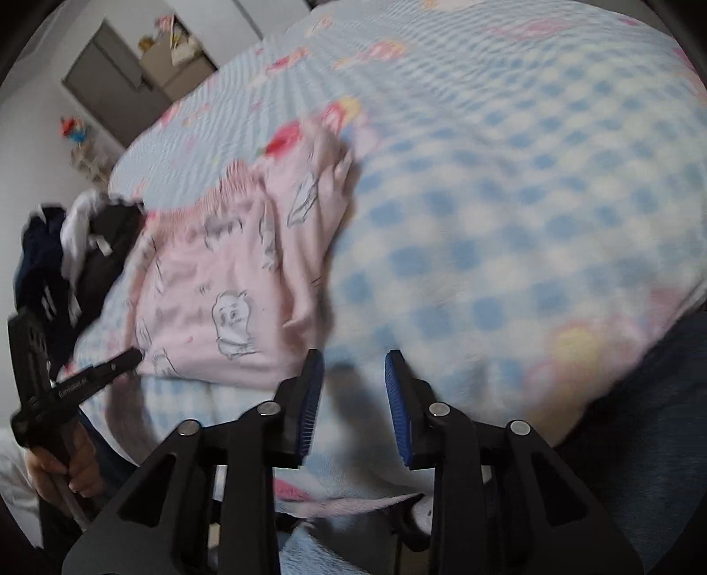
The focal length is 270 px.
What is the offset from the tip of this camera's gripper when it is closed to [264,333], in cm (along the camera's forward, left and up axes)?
(0.9, 4.7, 1.5)

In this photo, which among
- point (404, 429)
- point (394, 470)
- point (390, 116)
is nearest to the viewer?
point (404, 429)

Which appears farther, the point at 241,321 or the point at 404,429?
the point at 241,321

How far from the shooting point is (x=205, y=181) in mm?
311

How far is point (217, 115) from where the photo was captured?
52.4 cm

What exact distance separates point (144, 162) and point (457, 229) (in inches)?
41.84

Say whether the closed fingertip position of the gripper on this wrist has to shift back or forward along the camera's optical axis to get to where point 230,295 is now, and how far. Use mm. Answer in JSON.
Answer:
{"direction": "forward", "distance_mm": 33}

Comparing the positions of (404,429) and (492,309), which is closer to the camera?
(404,429)

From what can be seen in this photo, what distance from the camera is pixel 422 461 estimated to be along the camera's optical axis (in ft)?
0.208

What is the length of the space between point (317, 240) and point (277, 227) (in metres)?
0.036

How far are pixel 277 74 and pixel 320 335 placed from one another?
68.7 centimetres

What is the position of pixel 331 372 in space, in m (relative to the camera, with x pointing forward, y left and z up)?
(0.126, 0.010, -0.038)

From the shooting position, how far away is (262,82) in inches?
20.01

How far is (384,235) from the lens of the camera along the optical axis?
0.133 meters

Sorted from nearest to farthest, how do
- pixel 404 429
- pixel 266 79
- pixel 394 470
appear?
pixel 404 429
pixel 394 470
pixel 266 79

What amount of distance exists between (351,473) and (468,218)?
131 millimetres

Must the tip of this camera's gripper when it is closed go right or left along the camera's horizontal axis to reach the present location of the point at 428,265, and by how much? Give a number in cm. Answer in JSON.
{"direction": "right", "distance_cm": 3.3}

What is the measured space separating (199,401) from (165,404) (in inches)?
1.87

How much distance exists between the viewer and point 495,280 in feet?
0.341

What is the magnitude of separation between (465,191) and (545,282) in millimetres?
60

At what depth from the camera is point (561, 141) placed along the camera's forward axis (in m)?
0.111

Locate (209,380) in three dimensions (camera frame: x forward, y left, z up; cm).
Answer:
(15.5, 9.3, -5.8)

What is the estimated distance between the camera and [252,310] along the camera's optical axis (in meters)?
0.147

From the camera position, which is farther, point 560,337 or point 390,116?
point 390,116

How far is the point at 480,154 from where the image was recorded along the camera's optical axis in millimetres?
131

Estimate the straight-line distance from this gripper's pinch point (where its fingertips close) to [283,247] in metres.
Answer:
0.083

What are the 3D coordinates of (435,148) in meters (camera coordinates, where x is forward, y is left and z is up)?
(0.143, -0.051, 0.086)
